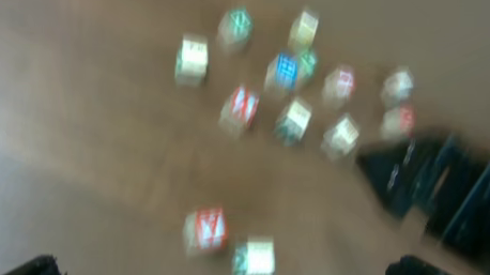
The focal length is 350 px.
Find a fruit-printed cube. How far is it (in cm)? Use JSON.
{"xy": [205, 225], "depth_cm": 33.0}
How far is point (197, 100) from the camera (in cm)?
41.6
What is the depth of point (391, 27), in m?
0.513
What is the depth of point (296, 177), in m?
0.436
